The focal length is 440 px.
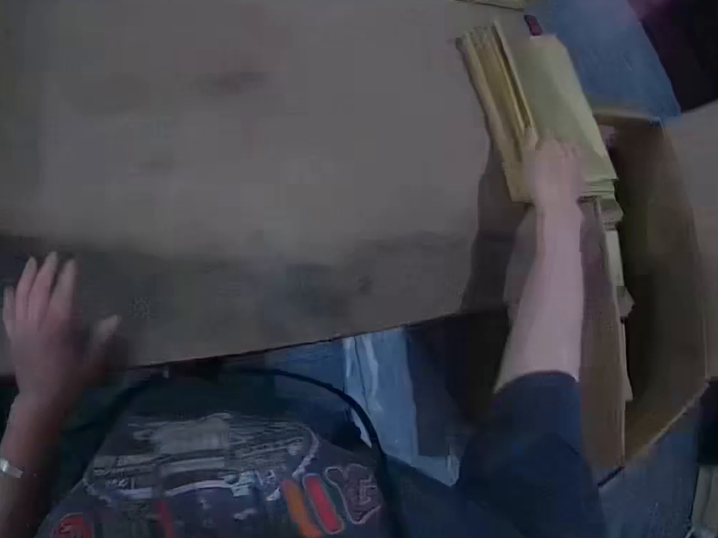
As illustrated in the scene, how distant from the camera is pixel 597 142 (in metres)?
0.558

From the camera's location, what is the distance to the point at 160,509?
0.647 ft

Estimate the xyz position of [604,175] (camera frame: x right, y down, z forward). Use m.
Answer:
(0.357, -0.124, 0.536)

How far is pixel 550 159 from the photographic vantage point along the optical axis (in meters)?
0.472

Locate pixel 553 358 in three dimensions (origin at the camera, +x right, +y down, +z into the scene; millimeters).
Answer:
(189, 85, 381)

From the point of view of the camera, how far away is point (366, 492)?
22.7cm

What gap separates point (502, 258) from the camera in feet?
1.784

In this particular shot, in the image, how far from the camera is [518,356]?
0.398 metres

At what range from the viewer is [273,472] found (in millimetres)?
233

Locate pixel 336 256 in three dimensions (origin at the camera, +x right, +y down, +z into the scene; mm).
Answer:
(-24, -14, 477)

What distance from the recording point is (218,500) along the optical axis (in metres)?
0.209

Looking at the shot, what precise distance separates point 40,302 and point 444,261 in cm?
43.9

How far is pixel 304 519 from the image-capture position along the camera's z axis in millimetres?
206
